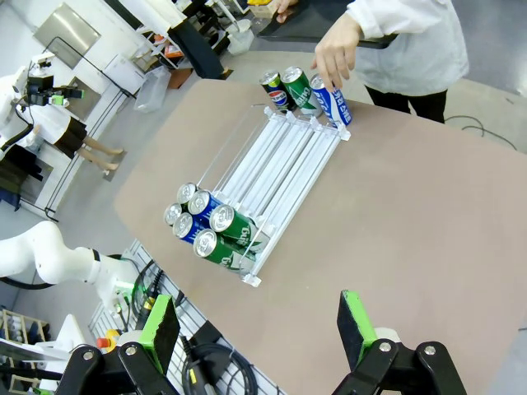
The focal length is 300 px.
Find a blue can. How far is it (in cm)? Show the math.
Position in the image: (202, 203)
Endpoints: (195, 215), (211, 195)
Apparent size = √((211 - 195)² + (215 - 195)²) = 26 px
Actual size ≈ 4.8 cm
Depth = focal length · actual size / apparent size = 300 · 4.8 / 26 = 55.4 cm
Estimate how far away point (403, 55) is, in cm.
61.1
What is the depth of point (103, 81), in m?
3.749
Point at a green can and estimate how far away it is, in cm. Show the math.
Position in the image: (239, 228)
Endpoints: (232, 240), (246, 217)
Apparent size = √((246 - 232)² + (240 - 217)²) = 27 px
Actual size ≈ 4.8 cm
Depth = focal length · actual size / apparent size = 300 · 4.8 / 27 = 53.3 cm
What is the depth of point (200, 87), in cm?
104.5
